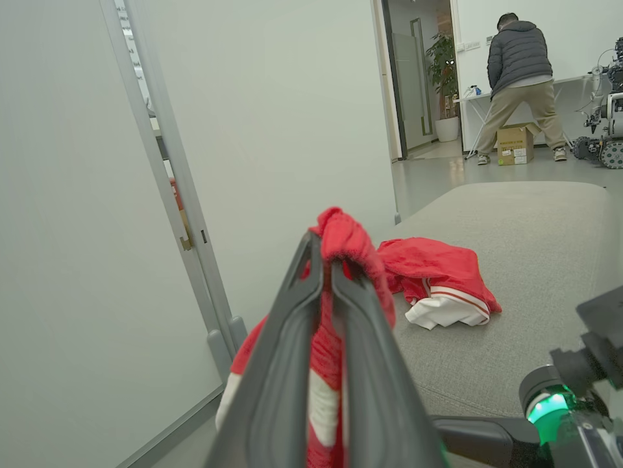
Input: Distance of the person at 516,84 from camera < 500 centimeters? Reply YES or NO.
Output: YES
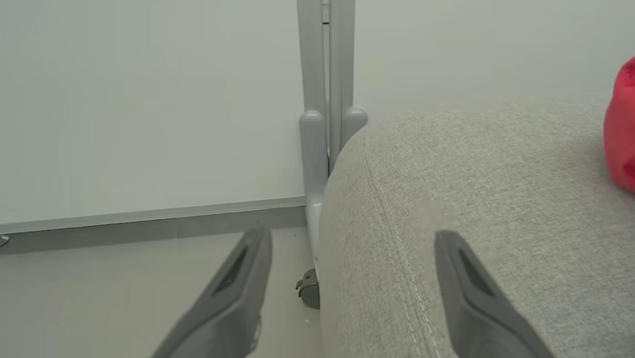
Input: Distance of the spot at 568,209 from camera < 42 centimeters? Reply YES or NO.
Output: YES
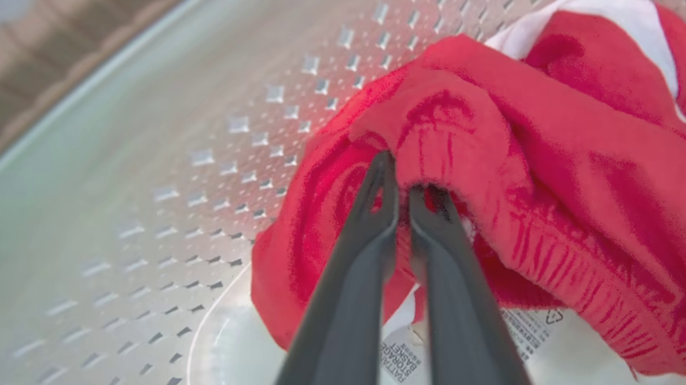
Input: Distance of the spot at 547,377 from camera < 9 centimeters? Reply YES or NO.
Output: NO
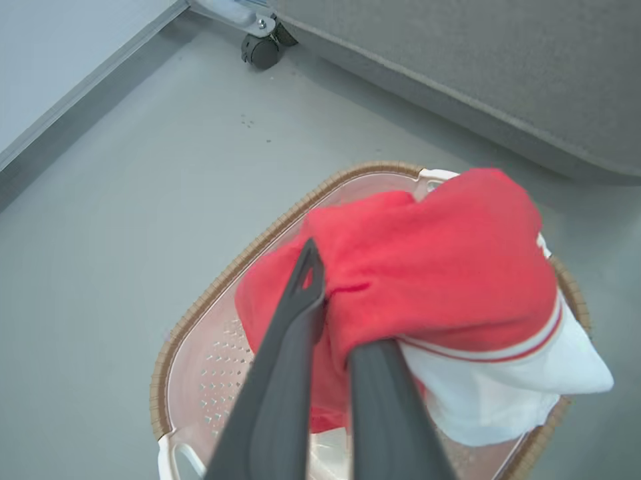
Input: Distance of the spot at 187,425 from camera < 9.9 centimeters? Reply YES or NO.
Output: NO
